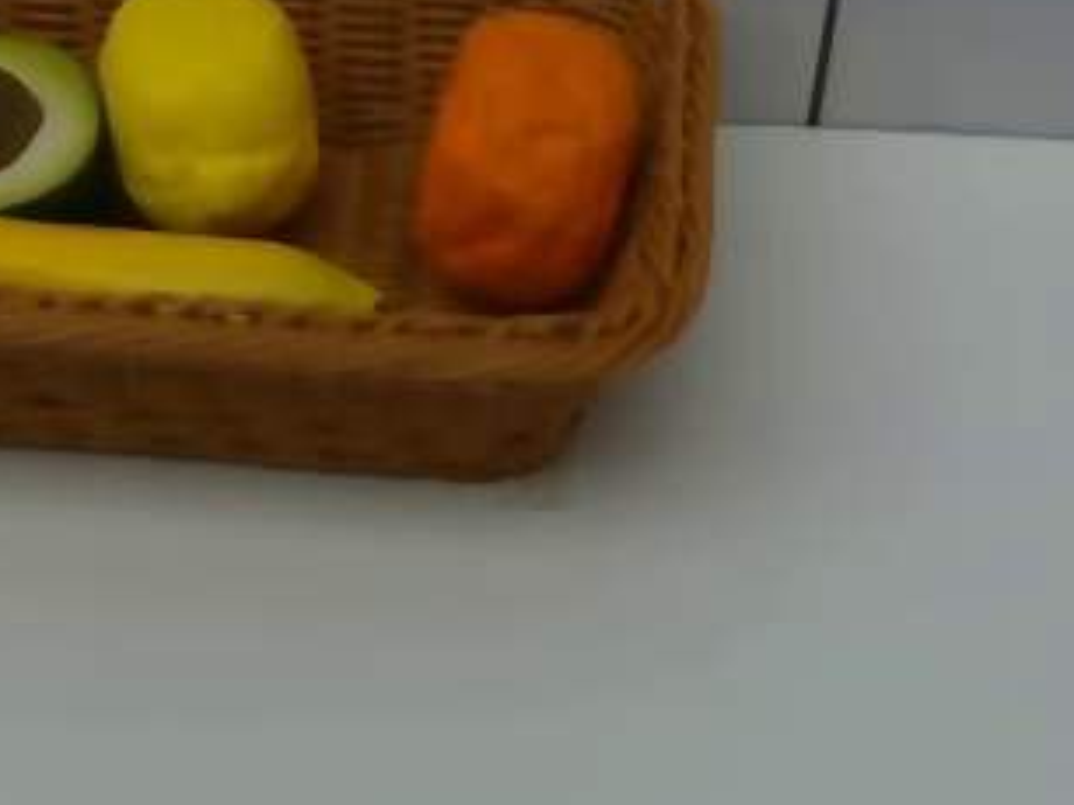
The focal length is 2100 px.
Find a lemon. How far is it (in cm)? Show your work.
Position in the image: (211, 99)
Opposite edges: (108, 128), (314, 84)
Apparent span = sqrt((314 - 108)^2 + (128 - 84)^2) = 211 px
True span: about 5.7 cm
Distance from the camera = focal length * true span / apparent span = 2100 * 5.7 / 211 = 56.7 cm
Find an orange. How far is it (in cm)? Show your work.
Position in the image: (530, 155)
Opposite edges: (426, 143), (632, 180)
Apparent span = sqrt((632 - 426)^2 + (180 - 143)^2) = 209 px
True span: about 5.4 cm
Distance from the camera = focal length * true span / apparent span = 2100 * 5.4 / 209 = 54.3 cm
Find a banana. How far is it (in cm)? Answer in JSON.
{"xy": [40, 246], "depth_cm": 54.8}
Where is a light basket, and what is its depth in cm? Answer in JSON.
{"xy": [96, 397], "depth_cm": 53.8}
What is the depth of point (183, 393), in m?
0.531
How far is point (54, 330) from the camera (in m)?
0.499
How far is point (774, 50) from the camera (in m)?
0.656
